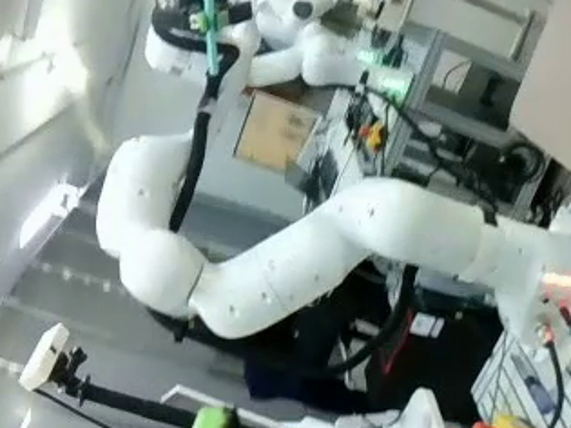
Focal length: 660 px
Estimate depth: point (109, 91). 461.6cm
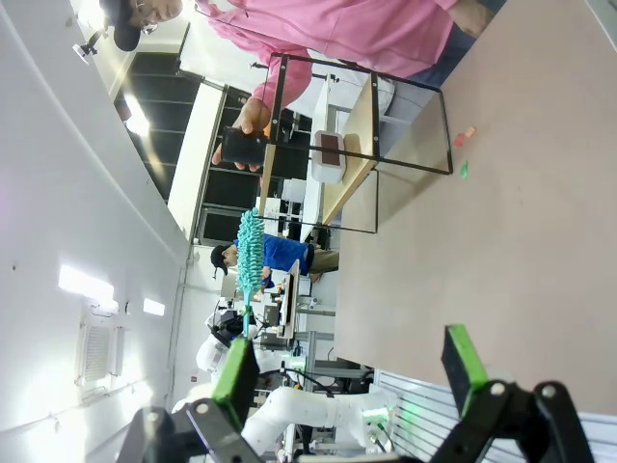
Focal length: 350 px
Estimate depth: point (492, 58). 43.2cm
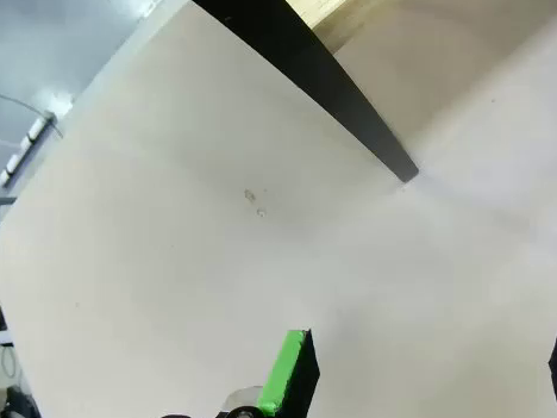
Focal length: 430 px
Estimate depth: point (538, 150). 18.2cm
